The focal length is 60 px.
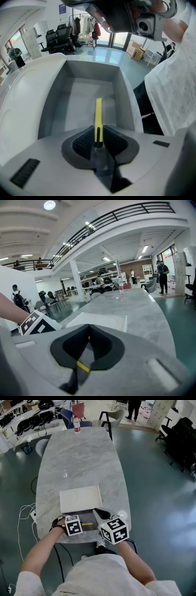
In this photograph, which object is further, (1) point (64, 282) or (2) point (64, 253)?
(1) point (64, 282)

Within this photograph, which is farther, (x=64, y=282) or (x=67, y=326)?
(x=64, y=282)

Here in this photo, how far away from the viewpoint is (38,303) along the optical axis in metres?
1.921

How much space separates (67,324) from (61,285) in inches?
203.16

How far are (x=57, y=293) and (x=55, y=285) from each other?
680 mm

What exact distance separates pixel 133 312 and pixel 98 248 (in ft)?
10.842

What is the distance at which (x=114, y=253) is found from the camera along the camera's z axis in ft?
11.324

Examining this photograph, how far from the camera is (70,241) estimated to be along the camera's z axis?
2516 millimetres

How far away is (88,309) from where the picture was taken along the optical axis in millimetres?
584

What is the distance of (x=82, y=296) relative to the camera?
3.169 m

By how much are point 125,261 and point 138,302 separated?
561.7 cm

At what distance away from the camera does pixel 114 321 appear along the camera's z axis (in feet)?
0.787

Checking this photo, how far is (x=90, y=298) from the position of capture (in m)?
3.508

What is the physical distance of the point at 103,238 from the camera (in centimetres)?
166.8

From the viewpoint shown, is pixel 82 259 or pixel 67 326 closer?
pixel 67 326

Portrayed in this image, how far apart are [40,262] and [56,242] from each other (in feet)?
6.511

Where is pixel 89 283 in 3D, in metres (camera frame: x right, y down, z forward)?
(-0.482, -0.832, 3.330)

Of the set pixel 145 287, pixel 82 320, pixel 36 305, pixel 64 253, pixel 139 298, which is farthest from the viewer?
pixel 64 253

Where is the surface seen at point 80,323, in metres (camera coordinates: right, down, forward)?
(-0.083, 0.123, 0.276)

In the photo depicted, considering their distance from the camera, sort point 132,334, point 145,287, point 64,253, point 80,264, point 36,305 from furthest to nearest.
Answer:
point 80,264, point 64,253, point 36,305, point 145,287, point 132,334

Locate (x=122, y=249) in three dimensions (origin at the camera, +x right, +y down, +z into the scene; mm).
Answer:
(1630, -2963, 3072)

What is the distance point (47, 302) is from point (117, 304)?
10.585 ft

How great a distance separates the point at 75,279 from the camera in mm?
2930
